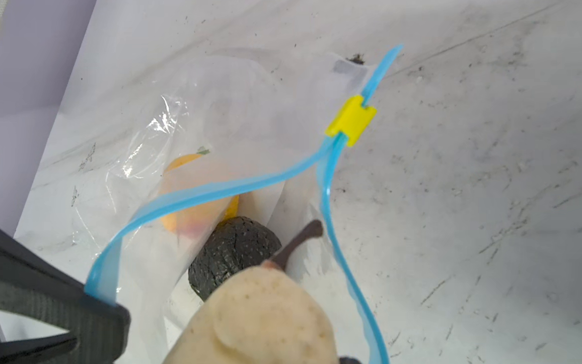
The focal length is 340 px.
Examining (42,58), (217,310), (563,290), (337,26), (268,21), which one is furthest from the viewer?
(42,58)

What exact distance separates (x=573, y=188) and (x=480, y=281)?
2.19 inches

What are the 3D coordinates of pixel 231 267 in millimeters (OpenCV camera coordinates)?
(-39, 50, 212)

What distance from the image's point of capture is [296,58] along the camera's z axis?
0.282 meters

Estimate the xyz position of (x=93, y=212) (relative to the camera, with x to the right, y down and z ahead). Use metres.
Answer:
(-0.251, 0.036, 0.390)

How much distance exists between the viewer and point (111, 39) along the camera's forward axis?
0.476 metres

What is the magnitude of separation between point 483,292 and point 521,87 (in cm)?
10.0

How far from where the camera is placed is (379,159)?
22.9 cm

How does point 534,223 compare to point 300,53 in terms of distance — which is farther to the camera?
point 300,53

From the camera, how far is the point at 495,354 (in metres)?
0.180

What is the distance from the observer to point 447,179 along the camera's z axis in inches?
8.18

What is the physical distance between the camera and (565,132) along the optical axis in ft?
0.622

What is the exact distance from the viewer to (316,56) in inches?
10.72

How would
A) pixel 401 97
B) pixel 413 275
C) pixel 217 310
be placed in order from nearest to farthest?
pixel 217 310 < pixel 413 275 < pixel 401 97

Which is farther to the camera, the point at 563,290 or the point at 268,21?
the point at 268,21

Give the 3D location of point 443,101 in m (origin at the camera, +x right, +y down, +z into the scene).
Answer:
(0.085, -0.044, 0.219)

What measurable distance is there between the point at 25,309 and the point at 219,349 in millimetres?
67

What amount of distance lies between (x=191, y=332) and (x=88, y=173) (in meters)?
0.424

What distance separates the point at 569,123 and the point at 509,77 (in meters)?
0.035

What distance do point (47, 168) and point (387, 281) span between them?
547mm

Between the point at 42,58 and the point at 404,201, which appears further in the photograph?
the point at 42,58

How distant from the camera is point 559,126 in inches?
7.52

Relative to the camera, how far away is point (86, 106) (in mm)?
471
